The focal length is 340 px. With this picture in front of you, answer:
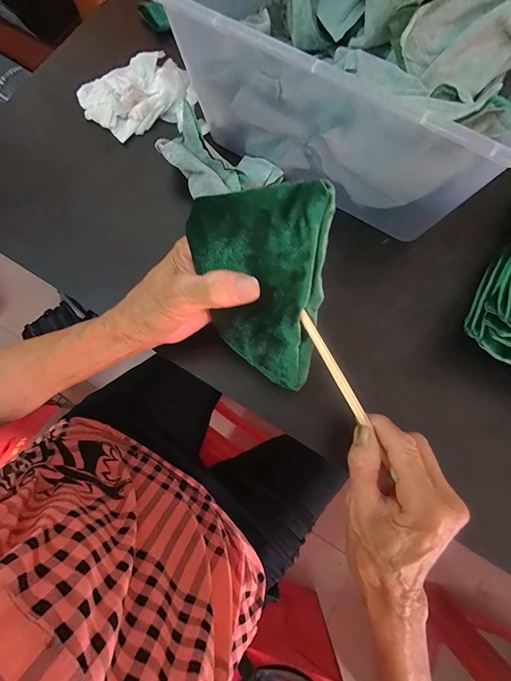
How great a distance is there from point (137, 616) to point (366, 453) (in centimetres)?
20.2

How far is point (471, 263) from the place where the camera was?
32.8 centimetres

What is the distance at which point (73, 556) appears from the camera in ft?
0.746

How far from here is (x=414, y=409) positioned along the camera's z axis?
329mm

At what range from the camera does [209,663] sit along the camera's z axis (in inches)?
9.59

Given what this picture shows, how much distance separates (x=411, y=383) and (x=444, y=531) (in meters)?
0.150

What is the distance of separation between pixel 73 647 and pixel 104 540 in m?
0.080

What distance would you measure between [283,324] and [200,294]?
5.8 centimetres

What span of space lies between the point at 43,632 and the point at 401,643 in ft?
0.700

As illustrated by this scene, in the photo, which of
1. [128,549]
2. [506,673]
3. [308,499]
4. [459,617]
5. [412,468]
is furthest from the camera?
[459,617]

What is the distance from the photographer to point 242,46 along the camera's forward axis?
0.238 meters

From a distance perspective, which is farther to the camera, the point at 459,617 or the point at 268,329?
the point at 459,617

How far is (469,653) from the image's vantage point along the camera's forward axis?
2.485ft

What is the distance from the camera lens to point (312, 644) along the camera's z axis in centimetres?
69.2

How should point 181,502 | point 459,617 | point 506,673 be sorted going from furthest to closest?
point 459,617 > point 506,673 > point 181,502

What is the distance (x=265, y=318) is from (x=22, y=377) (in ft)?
0.693

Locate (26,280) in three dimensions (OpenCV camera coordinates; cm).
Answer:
(-94.9, -24.9, 140.7)

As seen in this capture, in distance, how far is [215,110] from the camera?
1.087 ft

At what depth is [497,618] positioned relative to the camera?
952mm

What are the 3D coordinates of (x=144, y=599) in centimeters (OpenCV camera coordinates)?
(-8.4, 19.6, 25.7)

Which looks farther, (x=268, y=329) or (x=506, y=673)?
(x=506, y=673)

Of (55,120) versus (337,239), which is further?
(55,120)

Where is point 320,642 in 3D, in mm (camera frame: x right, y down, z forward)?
(132, 614, 690)
